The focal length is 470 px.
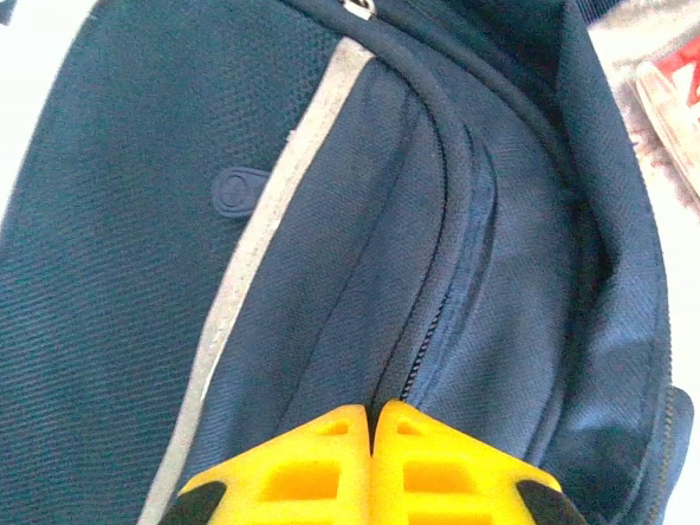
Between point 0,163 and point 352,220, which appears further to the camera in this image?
point 0,163

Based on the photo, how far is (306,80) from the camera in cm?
12.7

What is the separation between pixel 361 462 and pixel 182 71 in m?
0.120

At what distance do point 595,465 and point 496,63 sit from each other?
124 millimetres

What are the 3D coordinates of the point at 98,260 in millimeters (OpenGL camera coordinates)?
(-74, 1, -138)

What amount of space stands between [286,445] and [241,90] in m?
0.097

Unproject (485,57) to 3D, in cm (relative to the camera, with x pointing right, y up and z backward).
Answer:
(4.4, 6.7, -14.9)

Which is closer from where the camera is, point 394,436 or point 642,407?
point 394,436

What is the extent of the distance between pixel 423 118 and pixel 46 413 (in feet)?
0.461

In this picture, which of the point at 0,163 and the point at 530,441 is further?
the point at 0,163

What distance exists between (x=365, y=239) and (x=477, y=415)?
0.183 feet

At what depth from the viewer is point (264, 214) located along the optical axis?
5.06 inches

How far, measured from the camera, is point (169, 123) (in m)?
0.136

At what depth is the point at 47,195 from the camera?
14.1 cm

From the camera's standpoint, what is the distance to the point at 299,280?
5.00 inches

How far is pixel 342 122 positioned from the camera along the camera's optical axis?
126 millimetres

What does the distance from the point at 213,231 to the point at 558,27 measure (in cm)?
11.8

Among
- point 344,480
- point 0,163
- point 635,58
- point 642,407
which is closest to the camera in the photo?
point 344,480

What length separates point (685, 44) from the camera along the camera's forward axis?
19.2 centimetres

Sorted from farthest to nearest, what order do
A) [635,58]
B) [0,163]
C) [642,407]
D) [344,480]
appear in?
[635,58] → [0,163] → [642,407] → [344,480]

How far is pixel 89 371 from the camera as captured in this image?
5.47 inches

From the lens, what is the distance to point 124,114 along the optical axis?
141mm

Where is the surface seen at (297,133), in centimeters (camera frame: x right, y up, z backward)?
(-1.4, 3.5, -12.7)
